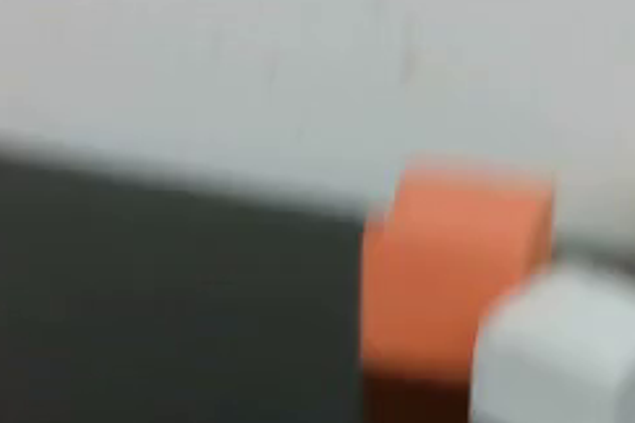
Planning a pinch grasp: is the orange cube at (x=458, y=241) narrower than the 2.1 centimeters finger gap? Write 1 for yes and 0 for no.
0

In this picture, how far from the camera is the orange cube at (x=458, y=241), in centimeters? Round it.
Approximately 34 centimeters

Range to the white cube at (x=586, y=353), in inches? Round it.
Approximately 13 inches

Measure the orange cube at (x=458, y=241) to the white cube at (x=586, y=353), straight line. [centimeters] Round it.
Approximately 4 centimeters

